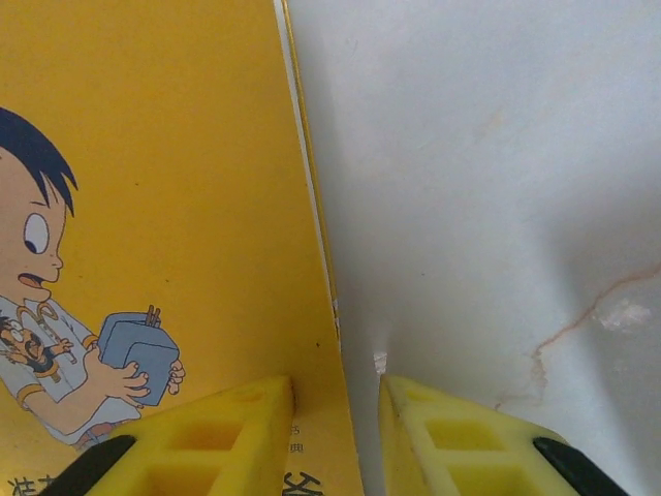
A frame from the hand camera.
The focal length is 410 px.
is the surface at (18, 398) more distant from the lens than the surface at (415, 339)
yep
What is the distance between the camera and the surface at (321, 267)? Reply in plain English.
I'd say 8.1 centimetres.
What's the camera depth reading for the surface at (411, 351)? Reply in plain English.
It's roughly 9.3 centimetres from the lens.
Does the surface at (247, 261) lie beyond 20 centimetres of the camera?
nope
What's the depth of the surface at (177, 343) in this frame? Reply in plain English.
9.5 centimetres.
Report the depth value at the surface at (366, 288). Reply in plain English.
Somewhere near 9.1 centimetres.
